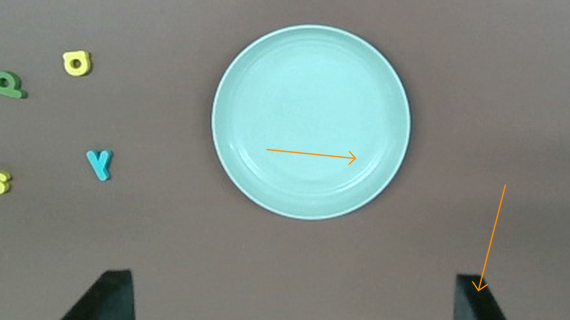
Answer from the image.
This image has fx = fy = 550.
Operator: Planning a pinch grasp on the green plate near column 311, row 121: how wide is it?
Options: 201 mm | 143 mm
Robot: 201 mm
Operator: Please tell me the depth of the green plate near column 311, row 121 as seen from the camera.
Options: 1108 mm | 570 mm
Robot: 570 mm
